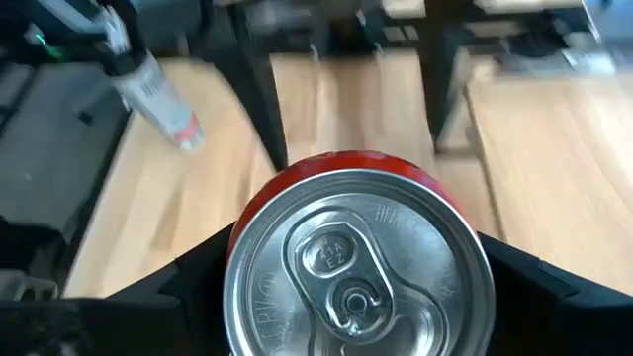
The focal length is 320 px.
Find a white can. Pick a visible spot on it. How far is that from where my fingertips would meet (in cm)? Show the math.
Where the fingertips would meet: at (354, 232), depth ≈ 10.9 cm
White can: at (143, 87), depth ≈ 37.5 cm
Ahead = object depth - fingertip depth = 37.5 - 10.9 = 26.6 cm
Right of the fingertips ≈ -22.2 cm
Down from the fingertips ≈ -12.5 cm
Straight-line distance = √(ahead² + right² + down²) = √(26.6² + (-22.2)² + (-12.5)²) = 36.8 cm
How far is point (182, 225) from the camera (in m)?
0.443
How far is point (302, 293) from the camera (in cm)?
7.1
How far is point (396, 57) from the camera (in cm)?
54.7
